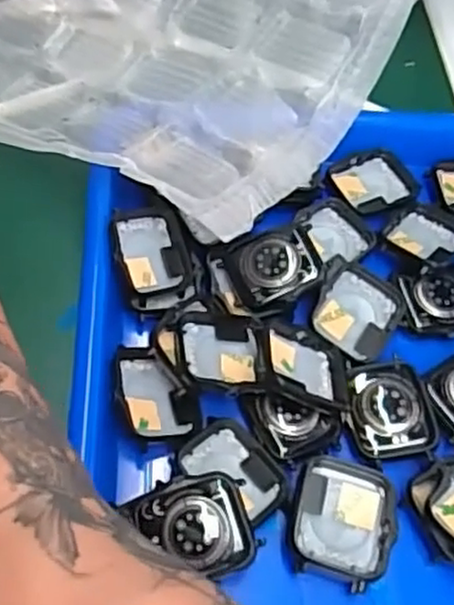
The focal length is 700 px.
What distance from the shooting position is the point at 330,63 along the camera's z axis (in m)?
0.364

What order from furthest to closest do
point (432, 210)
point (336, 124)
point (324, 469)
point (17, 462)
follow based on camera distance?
point (432, 210) → point (336, 124) → point (324, 469) → point (17, 462)

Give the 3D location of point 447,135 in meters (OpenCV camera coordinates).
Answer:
(0.120, -0.092, 0.392)

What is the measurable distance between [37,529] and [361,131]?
0.280 metres

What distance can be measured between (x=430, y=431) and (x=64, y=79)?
0.274m

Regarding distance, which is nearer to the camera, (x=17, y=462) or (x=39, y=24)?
(x=17, y=462)

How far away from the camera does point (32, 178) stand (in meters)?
0.382

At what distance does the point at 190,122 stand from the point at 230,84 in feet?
0.118

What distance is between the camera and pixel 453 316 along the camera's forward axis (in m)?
0.350

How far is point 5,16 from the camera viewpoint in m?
0.410

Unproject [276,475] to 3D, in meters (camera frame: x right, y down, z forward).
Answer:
(0.020, 0.073, 0.307)

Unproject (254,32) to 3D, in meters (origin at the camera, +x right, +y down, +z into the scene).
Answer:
(0.015, -0.152, 0.385)

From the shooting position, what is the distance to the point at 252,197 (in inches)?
12.30

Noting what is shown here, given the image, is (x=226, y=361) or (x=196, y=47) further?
(x=196, y=47)

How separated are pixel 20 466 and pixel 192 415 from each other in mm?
120

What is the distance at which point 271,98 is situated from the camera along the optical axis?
36.8cm

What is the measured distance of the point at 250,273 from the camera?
1.107 ft

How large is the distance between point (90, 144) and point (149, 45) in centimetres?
9.4

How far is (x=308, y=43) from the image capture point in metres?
0.374

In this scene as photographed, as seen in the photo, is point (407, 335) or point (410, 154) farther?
point (410, 154)

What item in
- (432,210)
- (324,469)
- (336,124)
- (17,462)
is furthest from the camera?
(432,210)

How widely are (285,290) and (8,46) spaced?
235 millimetres

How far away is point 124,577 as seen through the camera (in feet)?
0.593
